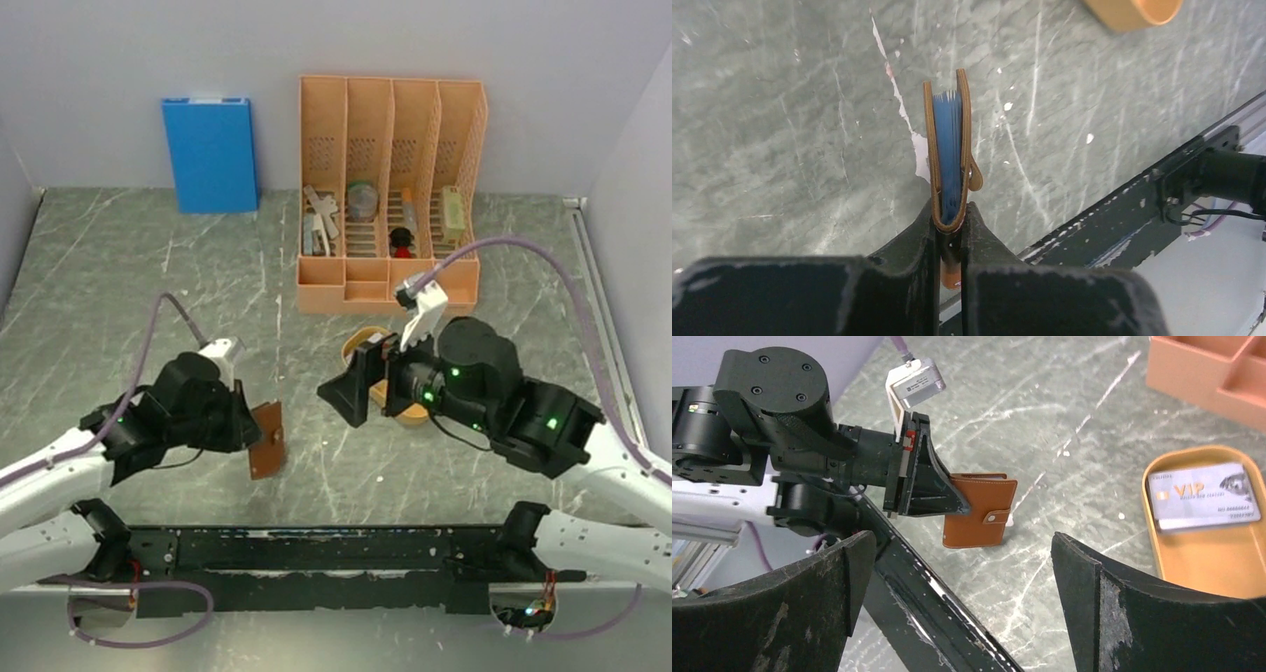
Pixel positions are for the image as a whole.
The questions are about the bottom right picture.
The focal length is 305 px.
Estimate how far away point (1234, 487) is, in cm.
30.6
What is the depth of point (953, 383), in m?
0.550
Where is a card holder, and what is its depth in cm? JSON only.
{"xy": [981, 520], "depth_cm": 38.2}
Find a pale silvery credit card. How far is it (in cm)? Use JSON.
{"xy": [1205, 496], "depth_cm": 31.4}
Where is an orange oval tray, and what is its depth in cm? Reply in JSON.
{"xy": [1211, 557], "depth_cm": 32.0}
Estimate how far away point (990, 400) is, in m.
0.505
